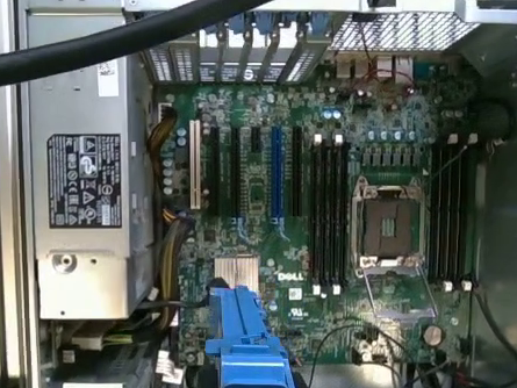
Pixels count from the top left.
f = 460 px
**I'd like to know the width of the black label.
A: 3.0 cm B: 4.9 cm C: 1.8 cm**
B

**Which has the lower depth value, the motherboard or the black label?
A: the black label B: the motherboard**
A

